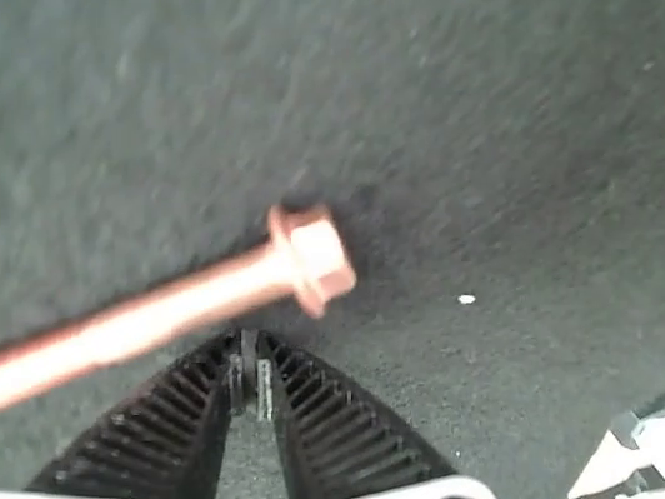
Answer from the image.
depth of the point at (23, 313)
Tell me briefly.
Answer:
Depth: 116 mm.
Roughly how much farther back than the point at (225, 288) is the point at (300, 328)? Tell me briefly.
Answer:
by 22 mm
checking depth order, the point at (539, 397) or the point at (241, 138) nearer the camera? Tell me briefly.
Answer:
The point at (241, 138), by the look of it.
The point at (480, 464) is how far from the camera? Tell me briefly.
Answer:
I'd say 207 mm.
What is the distance between the point at (539, 397) and the point at (225, 288), measured point to point? Tell me briefly.
Answer:
Roughly 120 mm.
